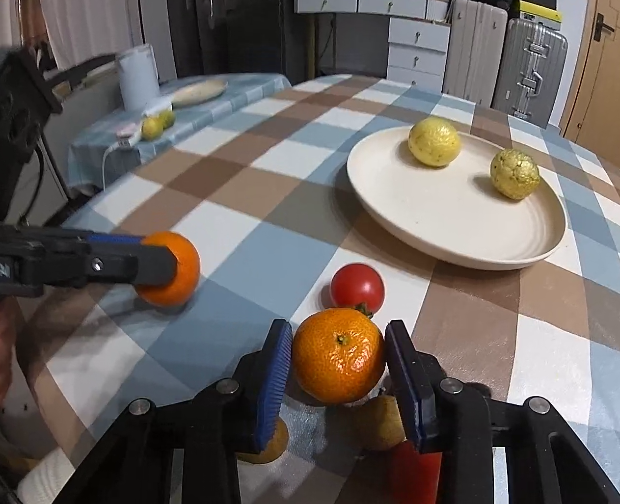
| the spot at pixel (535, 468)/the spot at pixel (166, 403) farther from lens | The spot at pixel (166, 403) |
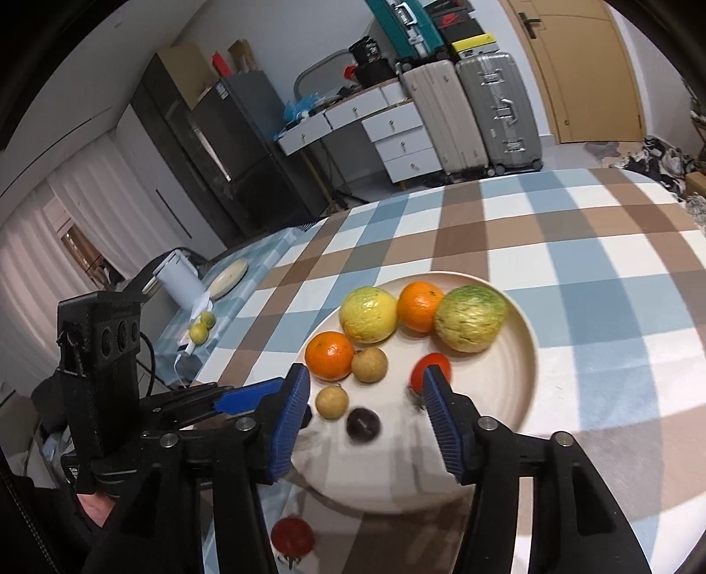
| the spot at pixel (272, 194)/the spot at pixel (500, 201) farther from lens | The spot at pixel (272, 194) |
